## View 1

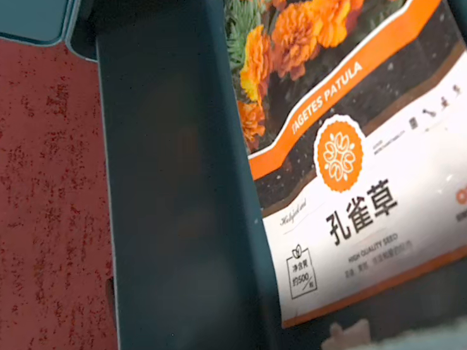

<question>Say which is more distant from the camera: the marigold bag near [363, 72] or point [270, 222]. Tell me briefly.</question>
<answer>Point [270, 222], it's more distant.</answer>
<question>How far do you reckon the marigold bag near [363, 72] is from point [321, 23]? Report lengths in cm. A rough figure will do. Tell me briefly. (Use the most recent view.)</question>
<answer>Around 3 centimeters, point to point.</answer>
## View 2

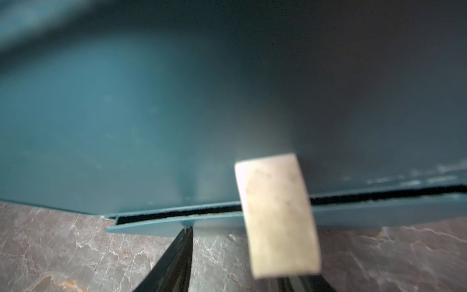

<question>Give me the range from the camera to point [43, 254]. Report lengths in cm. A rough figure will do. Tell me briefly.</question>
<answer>Maybe 18 centimeters.</answer>
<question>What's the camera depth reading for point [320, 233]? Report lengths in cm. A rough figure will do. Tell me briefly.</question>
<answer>Close to 12 centimeters.</answer>
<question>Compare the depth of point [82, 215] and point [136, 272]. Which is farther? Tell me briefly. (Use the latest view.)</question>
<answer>Point [82, 215], by depth.</answer>
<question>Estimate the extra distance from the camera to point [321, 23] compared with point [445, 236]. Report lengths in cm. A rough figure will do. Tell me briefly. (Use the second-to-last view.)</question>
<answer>Point [321, 23] is farther by 4 centimeters.</answer>
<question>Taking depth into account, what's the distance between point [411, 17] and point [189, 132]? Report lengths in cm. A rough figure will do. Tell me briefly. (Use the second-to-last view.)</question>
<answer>It's about 11 centimeters.</answer>
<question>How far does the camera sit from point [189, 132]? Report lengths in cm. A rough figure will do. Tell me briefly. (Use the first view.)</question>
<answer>20 centimeters.</answer>
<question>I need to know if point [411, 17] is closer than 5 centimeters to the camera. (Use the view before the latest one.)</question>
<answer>No</answer>
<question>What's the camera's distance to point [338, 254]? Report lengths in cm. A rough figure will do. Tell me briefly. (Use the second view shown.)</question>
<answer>Roughly 11 centimeters from the viewpoint.</answer>
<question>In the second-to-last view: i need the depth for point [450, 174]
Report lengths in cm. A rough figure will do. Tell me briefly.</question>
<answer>I'd say 10 centimeters.</answer>
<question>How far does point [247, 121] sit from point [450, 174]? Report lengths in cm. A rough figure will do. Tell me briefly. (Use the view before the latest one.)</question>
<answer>I'd say 10 centimeters.</answer>
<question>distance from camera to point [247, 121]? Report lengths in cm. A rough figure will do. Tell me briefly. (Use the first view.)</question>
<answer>I'd estimate 19 centimeters.</answer>
